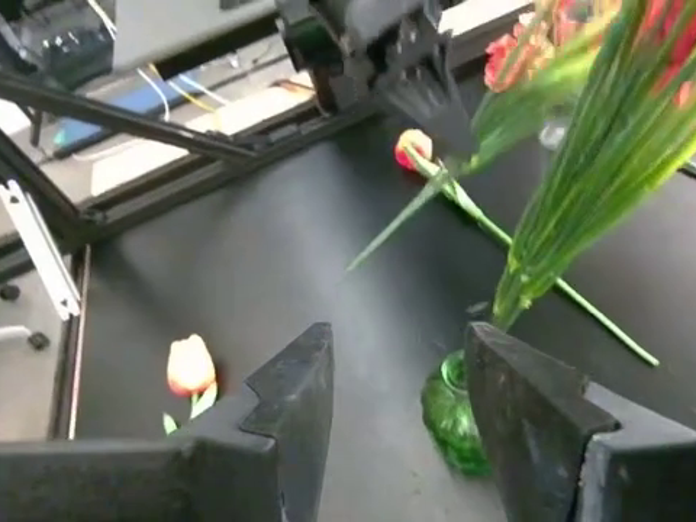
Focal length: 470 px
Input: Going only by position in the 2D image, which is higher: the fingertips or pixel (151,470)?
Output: the fingertips
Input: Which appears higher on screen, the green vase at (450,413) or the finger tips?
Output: the finger tips
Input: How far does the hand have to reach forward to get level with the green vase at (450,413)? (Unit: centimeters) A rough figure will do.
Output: 13 centimeters
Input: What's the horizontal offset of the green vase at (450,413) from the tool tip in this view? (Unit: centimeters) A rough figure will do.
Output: right: 4 centimeters
